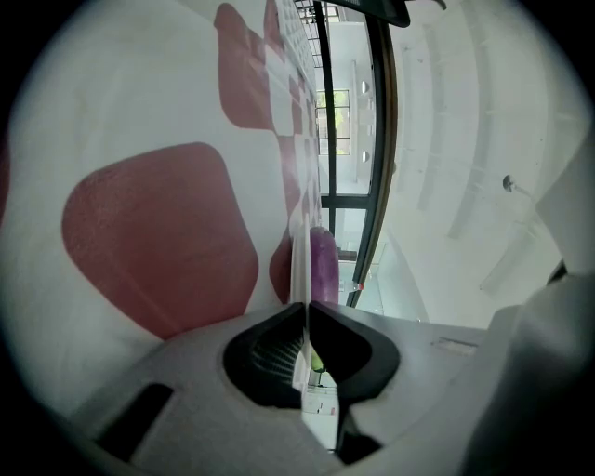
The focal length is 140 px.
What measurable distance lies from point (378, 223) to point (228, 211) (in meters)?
0.724

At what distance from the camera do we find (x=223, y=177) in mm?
61

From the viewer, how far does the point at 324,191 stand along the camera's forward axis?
627 mm

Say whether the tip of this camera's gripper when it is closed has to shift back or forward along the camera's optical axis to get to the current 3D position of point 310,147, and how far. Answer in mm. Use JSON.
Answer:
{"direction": "forward", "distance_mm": 183}

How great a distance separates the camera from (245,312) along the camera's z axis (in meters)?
0.081

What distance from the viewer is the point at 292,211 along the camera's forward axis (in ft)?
0.597

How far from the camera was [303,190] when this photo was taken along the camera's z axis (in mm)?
243

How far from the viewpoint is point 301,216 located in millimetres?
235

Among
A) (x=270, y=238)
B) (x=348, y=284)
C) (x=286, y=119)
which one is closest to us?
(x=270, y=238)

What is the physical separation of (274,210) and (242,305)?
3.29 inches

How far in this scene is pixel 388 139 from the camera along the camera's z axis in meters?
0.421

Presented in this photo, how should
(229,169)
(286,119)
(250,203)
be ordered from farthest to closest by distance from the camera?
1. (286,119)
2. (250,203)
3. (229,169)

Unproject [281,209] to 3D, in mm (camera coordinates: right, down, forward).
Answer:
(-20, -28, 143)

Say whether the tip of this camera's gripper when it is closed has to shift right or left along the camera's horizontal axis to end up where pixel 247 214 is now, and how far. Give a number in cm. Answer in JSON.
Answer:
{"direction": "left", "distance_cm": 4.1}

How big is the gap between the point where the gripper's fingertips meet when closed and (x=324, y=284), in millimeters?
36

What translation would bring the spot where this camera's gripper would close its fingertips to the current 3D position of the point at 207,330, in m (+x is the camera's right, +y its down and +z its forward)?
(-0.058, -0.002, -0.050)

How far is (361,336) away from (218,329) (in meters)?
0.077

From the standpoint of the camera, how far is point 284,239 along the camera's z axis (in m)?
0.152

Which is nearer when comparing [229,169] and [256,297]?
[229,169]

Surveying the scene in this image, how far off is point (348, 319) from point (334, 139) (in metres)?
0.606

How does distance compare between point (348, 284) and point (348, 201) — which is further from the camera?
point (348, 284)

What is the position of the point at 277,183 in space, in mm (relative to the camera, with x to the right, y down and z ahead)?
(-22, -51, 129)

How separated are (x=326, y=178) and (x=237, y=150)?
1.905 feet

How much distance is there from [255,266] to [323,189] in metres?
0.596

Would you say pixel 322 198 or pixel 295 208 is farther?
pixel 322 198

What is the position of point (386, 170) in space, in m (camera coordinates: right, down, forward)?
(0.352, -0.271, 0.494)

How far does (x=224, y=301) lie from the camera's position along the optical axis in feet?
0.210
